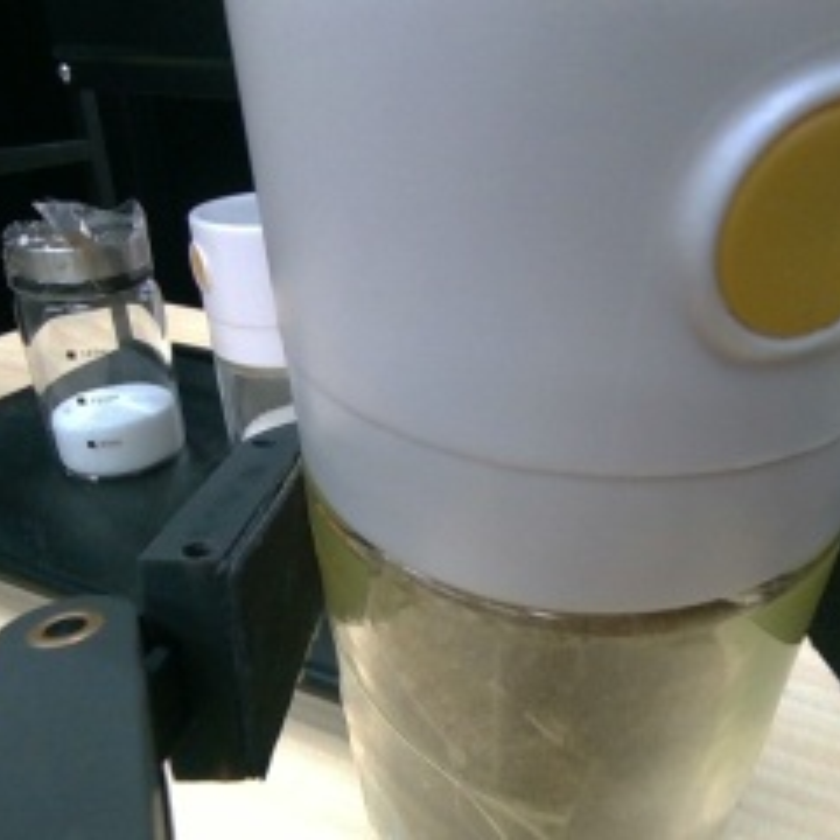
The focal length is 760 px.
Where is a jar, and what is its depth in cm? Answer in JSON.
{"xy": [75, 253], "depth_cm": 30.0}
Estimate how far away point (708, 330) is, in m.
0.040
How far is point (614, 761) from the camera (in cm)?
6.5
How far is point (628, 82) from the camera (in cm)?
3.3
